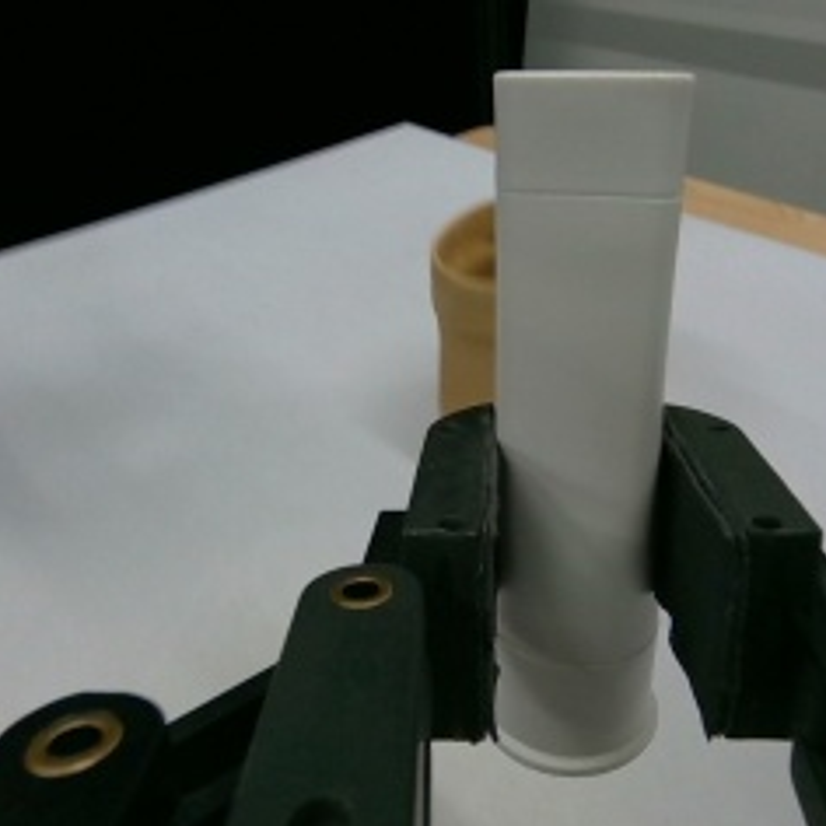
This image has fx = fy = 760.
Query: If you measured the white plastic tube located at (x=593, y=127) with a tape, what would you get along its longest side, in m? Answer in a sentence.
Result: Physically, the white plastic tube located at (x=593, y=127) is about 0.081 m in length.
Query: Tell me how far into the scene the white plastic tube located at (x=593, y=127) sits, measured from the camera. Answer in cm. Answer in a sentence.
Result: In this image, the depth of the white plastic tube located at (x=593, y=127) is roughly 7.4 cm.
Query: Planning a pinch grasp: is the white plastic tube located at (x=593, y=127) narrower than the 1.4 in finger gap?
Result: Yep
